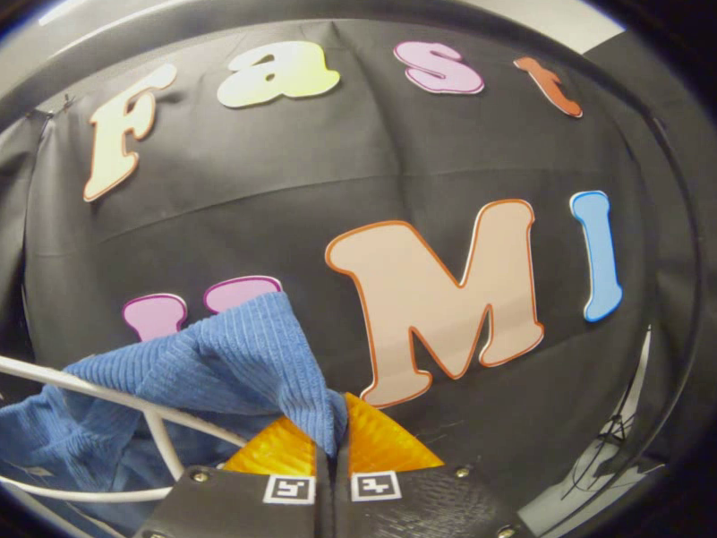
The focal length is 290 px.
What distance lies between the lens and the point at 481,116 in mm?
444

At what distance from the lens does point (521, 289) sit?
418mm

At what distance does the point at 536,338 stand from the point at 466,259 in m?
0.22

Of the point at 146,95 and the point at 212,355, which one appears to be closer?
the point at 212,355

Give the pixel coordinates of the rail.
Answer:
(218,14)

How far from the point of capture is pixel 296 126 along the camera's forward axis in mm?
400

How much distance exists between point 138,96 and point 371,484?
0.73m

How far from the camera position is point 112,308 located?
0.34m

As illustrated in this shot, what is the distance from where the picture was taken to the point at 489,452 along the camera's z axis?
404 mm

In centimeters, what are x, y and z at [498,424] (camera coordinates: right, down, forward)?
(27.0, 32.3, 41.1)

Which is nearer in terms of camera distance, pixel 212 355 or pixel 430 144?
pixel 212 355

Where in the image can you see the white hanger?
(57, 381)

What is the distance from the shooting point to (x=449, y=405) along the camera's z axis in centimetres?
40.3

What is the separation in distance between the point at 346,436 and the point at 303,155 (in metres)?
0.41

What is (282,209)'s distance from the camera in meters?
0.38

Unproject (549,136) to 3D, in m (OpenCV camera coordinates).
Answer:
(0.435, -0.333, 0.463)

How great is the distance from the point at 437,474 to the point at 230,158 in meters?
0.47

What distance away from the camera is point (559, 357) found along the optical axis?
43.2 cm
